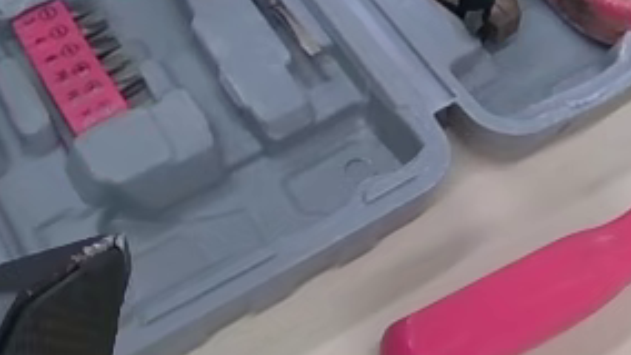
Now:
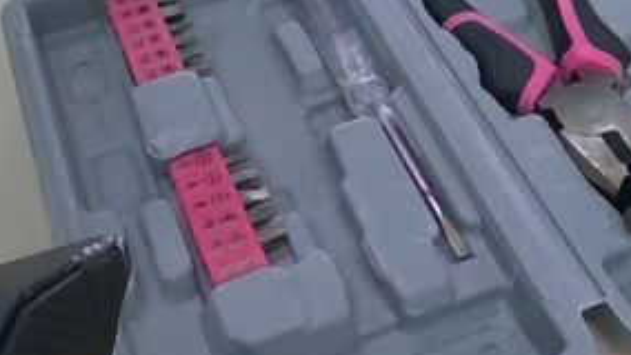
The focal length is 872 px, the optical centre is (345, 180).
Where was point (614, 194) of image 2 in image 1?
[455, 3]
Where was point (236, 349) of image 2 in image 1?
[106, 190]
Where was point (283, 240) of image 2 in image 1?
[140, 84]
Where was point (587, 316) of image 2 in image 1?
[440, 118]
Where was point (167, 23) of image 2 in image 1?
out of view
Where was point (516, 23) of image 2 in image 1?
out of view
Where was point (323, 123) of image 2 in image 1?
out of view
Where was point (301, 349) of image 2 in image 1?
[170, 184]
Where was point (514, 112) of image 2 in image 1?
out of view
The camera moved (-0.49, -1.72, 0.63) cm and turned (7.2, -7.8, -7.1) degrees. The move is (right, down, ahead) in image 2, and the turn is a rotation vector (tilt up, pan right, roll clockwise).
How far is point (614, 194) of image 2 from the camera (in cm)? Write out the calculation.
In image 1: (455, 3)
Lens distortion: small
Without the rotation = (455, 3) rotated by (-7.2, 7.8, 7.1) degrees = (590, 134)
Shift in y = 134 - 194 = -60 px
Pixels from centre = 134 - 180 = -46 px
Depth = (focal length * move down - pixels from centre * move ahead) / shift = (872 * (-1.72) - (-46) * 0.63) / (-60) = (-1499.84 - (-28.98)) / (-60) = -1470.86 / (-60) = 24.5 cm
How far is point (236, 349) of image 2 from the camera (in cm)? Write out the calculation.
In image 1: (106, 190)
Lens distortion: small
Without the rotation = (106, 190) rotated by (-7.2, 7.8, 7.1) degrees = (222, 277)
Shift in y = 277 - 349 = -72 px
Pixels from centre = 277 - 180 = 97 px
Depth = (focal length * move down - pixels from centre * move ahead) / shift = (872 * (-1.72) - 97 * 0.63) / (-72) = (-1499.84 - 61.11) / (-72) = -1560.95 / (-72) = 21.7 cm
